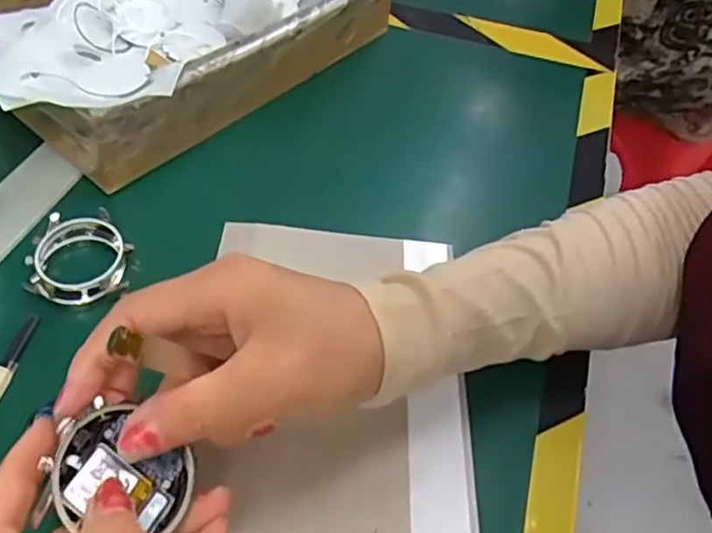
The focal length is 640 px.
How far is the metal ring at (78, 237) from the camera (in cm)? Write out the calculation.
Edges: (25, 259), (129, 259)
Actual span ~ 5.5 cm
Span in the image = 129 - 25 = 104 px
Distance from the camera = focal length * actual span / span in the image = 640 * 5.5 / 104 = 33.8 cm
